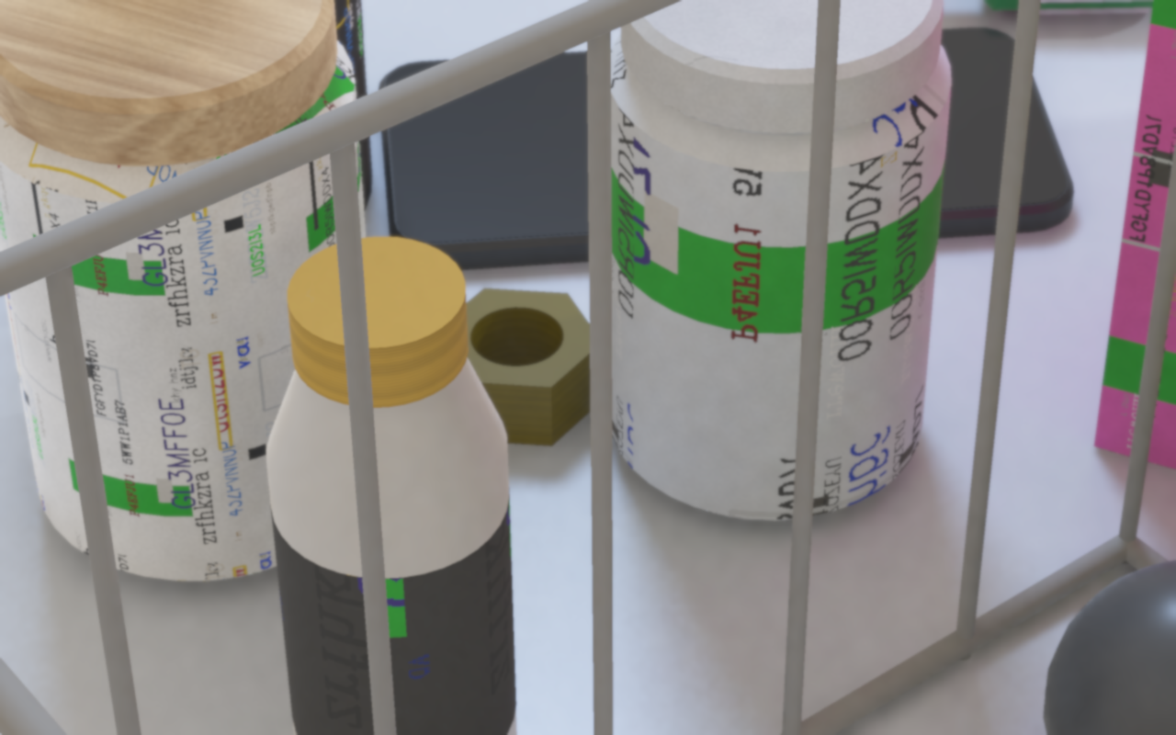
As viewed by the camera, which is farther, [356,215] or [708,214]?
[708,214]

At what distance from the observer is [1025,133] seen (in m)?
0.517

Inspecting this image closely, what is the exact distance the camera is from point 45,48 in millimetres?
551

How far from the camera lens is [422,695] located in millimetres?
539

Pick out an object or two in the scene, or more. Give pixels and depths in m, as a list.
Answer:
- jar (744, 246): 0.577 m

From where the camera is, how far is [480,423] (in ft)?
1.699

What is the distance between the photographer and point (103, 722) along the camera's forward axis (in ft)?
1.926

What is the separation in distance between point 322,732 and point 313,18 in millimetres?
131

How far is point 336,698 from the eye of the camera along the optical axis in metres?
0.542

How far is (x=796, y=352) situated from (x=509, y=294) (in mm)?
91

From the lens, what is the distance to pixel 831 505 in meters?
0.622

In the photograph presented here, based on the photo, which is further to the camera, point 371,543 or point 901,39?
point 901,39

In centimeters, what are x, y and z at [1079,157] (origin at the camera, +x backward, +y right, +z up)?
(-72.7, 11.9, 5.1)

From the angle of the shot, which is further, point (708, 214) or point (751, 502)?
point (751, 502)

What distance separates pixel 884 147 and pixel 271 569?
15.5 cm

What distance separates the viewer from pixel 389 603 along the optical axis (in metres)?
0.523

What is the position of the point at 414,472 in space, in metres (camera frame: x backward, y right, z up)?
(-0.509, -0.029, -0.018)

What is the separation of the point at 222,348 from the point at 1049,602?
0.173 m
